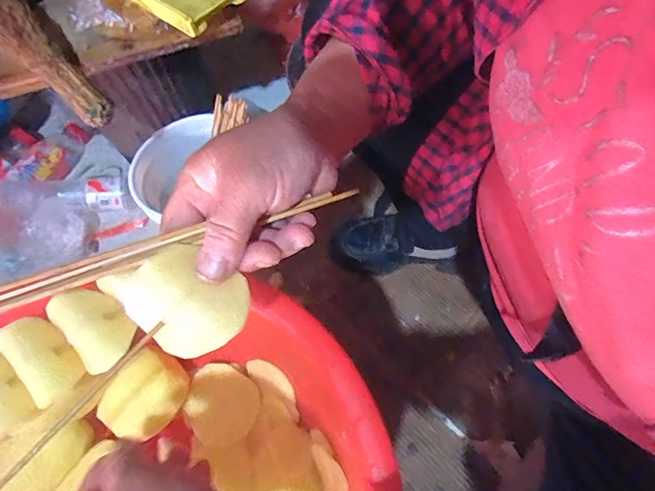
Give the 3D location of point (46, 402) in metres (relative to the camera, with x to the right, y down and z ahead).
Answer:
(-0.179, 0.100, 0.293)

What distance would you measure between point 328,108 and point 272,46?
0.783 m

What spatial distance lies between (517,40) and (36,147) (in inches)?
35.67

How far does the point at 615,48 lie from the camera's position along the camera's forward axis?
15.0 cm

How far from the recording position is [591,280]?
0.509 feet

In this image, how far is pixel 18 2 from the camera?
0.535m

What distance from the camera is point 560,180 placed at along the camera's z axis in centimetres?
17.5

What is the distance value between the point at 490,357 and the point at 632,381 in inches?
19.00

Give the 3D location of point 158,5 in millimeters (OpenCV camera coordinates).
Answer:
(-205, -295, 518)

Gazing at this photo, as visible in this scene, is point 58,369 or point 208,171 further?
point 58,369

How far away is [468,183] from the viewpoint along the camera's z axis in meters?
0.327

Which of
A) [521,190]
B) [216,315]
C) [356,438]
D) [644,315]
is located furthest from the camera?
[356,438]

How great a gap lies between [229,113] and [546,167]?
52.6 cm

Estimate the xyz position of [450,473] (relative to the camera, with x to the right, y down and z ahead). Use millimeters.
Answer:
(162, 294, 552)

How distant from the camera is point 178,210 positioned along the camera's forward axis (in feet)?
0.857

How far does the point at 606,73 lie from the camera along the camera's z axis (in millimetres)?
153

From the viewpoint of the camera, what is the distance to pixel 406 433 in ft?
1.925

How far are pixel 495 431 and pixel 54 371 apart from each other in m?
0.513

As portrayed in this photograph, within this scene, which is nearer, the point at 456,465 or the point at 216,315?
the point at 216,315

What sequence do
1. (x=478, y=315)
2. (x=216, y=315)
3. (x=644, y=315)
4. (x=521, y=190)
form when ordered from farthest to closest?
(x=478, y=315) → (x=216, y=315) → (x=521, y=190) → (x=644, y=315)

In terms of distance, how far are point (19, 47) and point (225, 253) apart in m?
0.467

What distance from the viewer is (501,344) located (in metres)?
0.610

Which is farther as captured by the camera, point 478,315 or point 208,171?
point 478,315
